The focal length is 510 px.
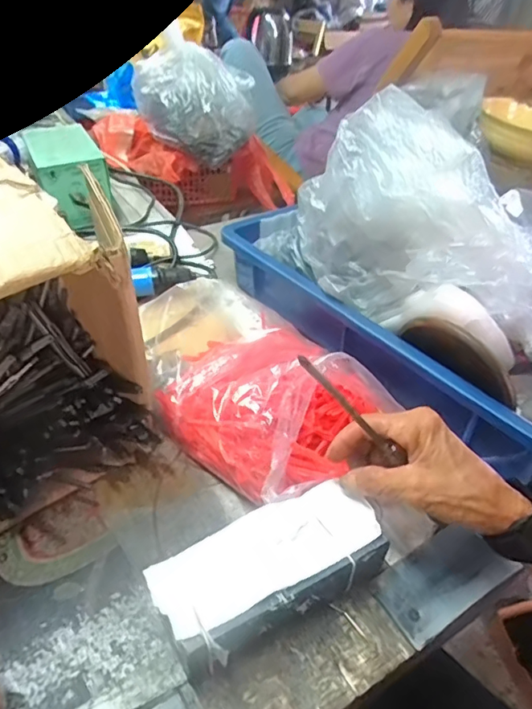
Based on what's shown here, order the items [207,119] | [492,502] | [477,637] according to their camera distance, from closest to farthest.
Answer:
[492,502]
[207,119]
[477,637]

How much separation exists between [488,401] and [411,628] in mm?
176

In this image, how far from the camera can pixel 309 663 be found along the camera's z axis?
1.081 feet

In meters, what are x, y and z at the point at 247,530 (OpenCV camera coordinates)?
(-0.013, 0.120, 0.347)

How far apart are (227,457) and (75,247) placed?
0.656 feet

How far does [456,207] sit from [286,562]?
285 millimetres

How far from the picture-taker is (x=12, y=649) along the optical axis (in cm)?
32.7

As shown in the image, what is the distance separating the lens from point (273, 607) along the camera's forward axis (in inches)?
12.33

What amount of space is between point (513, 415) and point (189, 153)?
73.3 cm

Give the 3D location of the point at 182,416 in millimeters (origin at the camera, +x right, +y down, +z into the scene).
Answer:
(-73, 54, 446)

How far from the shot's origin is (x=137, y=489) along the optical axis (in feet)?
1.39

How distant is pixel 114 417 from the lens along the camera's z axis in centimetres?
40.9

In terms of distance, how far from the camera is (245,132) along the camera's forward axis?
935mm

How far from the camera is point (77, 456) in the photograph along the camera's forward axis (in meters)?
0.41

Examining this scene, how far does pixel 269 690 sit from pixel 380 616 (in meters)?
0.09

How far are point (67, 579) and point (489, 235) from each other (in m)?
0.39

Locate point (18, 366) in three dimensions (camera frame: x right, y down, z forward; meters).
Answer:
(-0.189, 0.009, 0.391)

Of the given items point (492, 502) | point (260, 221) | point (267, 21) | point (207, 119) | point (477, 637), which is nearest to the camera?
point (492, 502)

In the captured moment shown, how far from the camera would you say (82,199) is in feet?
2.31

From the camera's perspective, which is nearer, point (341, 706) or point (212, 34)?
point (341, 706)

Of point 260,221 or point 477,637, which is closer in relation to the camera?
point 260,221

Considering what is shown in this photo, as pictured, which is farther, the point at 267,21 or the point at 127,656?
the point at 267,21

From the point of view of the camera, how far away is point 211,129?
0.88m
